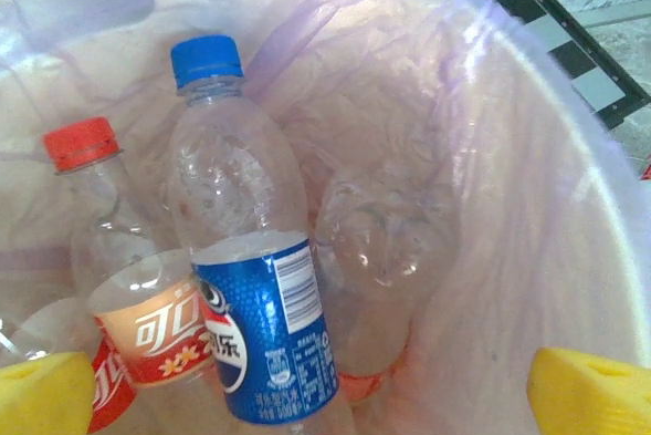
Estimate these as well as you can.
Input: If the arm picks up objects in order from the left of the image to the right, which does it grab first, the blue-capped bottle at pixel [237, 200] or the red cap at pixel [80, 144]?
Output: the red cap
Input: If someone said the camera shows the red cap at pixel [80, 144] on the gripper's left, would you agree or disagree?
Output: agree
